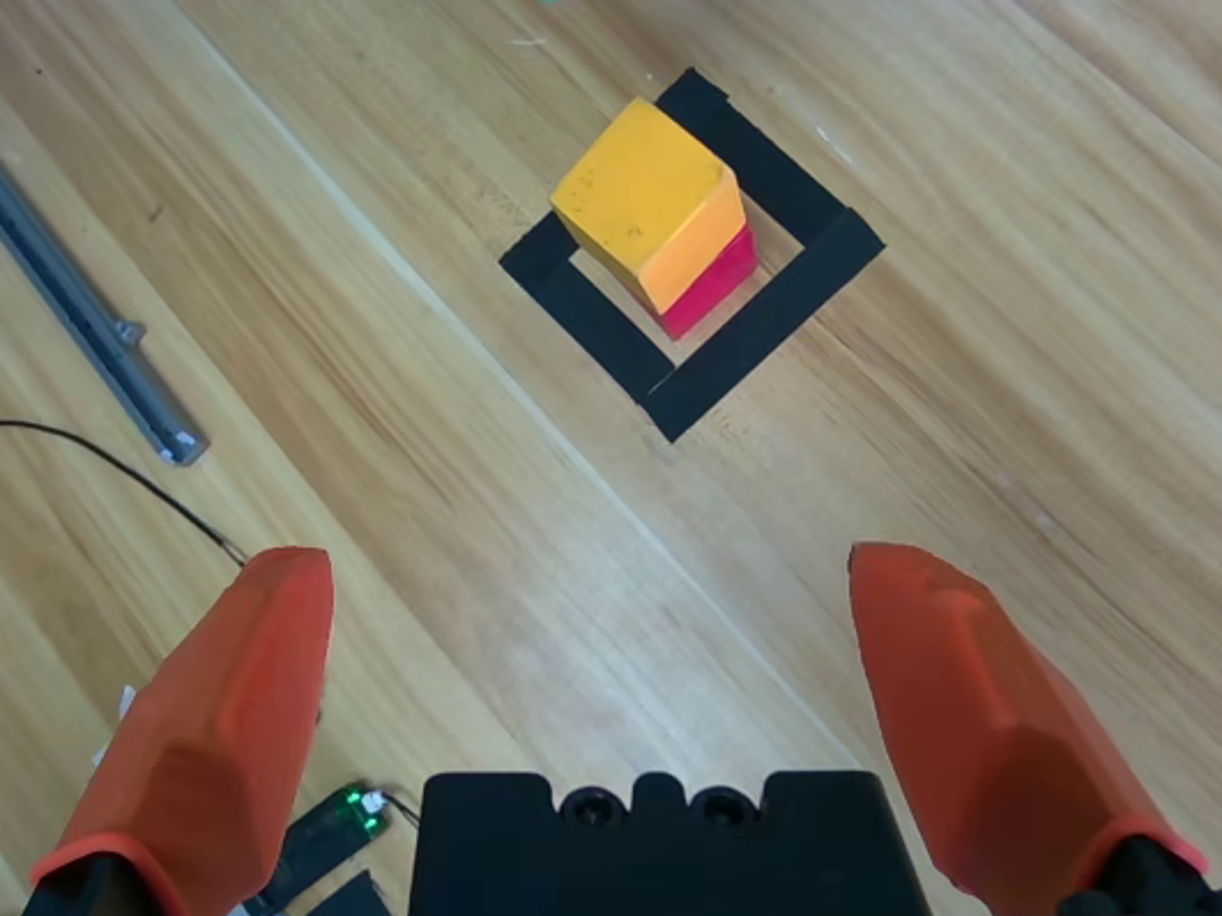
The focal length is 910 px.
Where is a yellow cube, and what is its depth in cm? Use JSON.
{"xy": [647, 192], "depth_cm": 26.0}
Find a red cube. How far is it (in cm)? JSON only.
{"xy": [714, 281], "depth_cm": 30.7}
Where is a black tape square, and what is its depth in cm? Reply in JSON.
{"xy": [834, 245], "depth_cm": 32.2}
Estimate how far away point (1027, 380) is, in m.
0.302
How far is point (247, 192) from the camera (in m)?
0.390
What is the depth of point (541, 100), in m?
0.356
